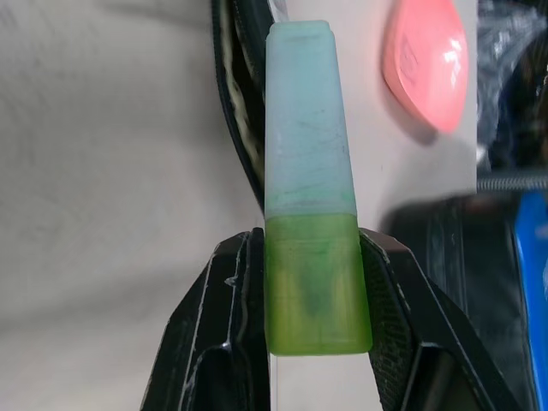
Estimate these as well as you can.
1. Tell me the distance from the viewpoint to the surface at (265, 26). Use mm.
~127 millimetres
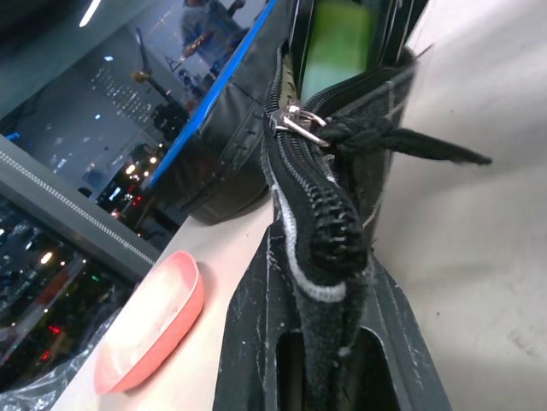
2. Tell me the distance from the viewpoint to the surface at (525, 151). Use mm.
~182 millimetres
